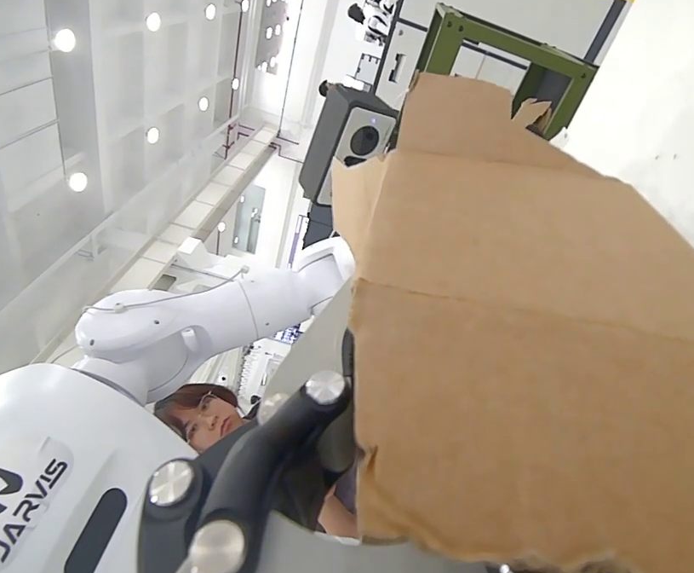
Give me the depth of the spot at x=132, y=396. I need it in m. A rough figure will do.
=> Close to 0.5 metres.
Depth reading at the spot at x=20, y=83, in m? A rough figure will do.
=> The spot at x=20, y=83 sits about 4.4 metres away.
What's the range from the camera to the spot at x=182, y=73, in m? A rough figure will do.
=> 6.5 metres from the camera.
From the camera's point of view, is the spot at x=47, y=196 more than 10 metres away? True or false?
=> False.
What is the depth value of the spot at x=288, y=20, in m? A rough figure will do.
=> Around 7.1 metres.
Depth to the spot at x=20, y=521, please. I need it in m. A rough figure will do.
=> I'd estimate 0.3 metres.
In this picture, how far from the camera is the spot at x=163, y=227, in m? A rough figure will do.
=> 6.8 metres.
